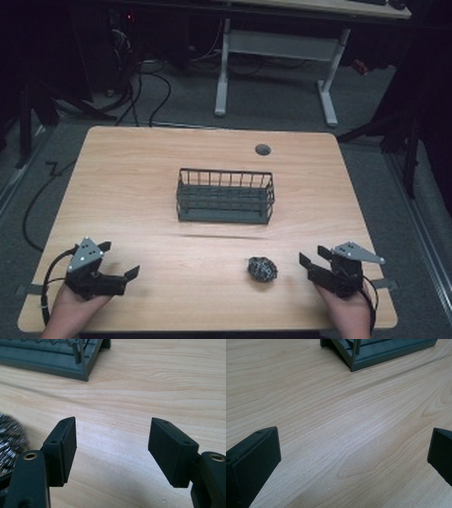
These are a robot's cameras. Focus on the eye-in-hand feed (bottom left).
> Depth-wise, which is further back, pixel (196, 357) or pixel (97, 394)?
pixel (196, 357)
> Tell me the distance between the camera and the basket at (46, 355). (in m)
0.231
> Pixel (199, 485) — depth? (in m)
0.070
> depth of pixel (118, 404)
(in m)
0.188
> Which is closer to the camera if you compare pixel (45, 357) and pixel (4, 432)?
pixel (4, 432)
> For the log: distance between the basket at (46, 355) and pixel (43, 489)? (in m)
0.238
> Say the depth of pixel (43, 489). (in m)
0.048
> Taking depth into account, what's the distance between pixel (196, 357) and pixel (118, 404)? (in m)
0.145
